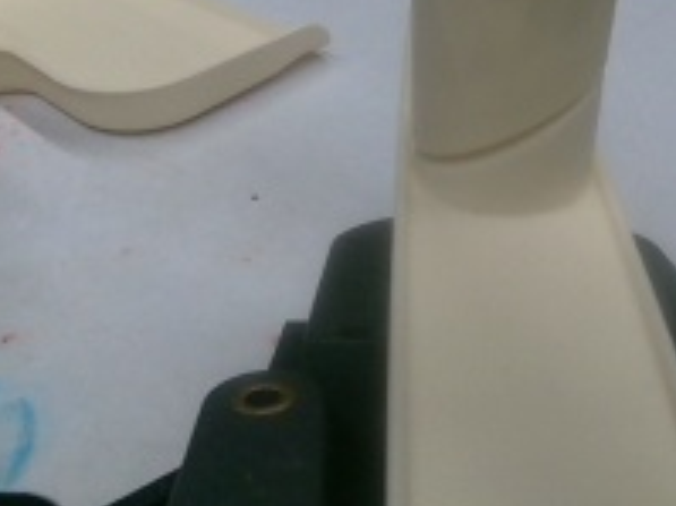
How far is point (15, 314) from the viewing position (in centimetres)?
21.7

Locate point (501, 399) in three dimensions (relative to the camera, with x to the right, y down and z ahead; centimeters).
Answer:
(1.7, 1.5, 7.5)

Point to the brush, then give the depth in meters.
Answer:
(524, 365), 0.078 meters

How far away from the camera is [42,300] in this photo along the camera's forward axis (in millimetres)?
220

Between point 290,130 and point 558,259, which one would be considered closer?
point 558,259

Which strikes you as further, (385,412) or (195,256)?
(195,256)

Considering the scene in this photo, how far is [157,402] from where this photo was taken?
0.19m

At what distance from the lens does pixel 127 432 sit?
0.18 metres

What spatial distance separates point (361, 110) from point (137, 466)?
0.532 feet

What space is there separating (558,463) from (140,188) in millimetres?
211

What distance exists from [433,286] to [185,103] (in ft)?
0.69

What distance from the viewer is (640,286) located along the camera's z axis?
0.08 meters

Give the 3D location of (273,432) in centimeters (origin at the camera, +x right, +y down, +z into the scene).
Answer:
(-0.6, 1.7, 6.9)

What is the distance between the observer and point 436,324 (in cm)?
8.4

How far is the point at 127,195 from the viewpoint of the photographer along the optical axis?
254 mm

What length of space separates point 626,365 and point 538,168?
3.1cm

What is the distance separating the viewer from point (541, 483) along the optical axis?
0.221 feet

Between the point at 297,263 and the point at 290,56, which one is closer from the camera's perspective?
the point at 297,263
